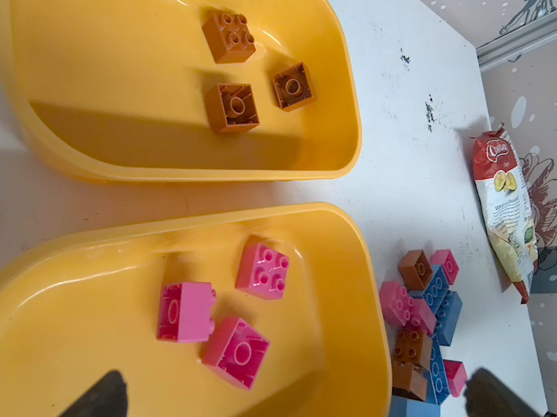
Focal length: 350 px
To crop this photo so the blue lego at (448,314) stays in but the pink lego at (188,299) is cut off, which side should I trim from, right or left?
left
Suppose the blue lego at (448,314) leans over sideways onto the small brown lego at (226,30). Which side of the blue lego at (448,314) should be propped, right or left, camera's view?
left
In a 180-degree rotated copy of this photo, is the gripper to the left of the pink lego at (188,299)?
yes
With y measured downward from the top of the image, whose center has the lower y number, the small brown lego at (226,30) or the blue lego at (448,314)?
the small brown lego
If the photo were a map with north at the top, would the small brown lego at (226,30) be south of the studded pink cube at (264,266)?
no
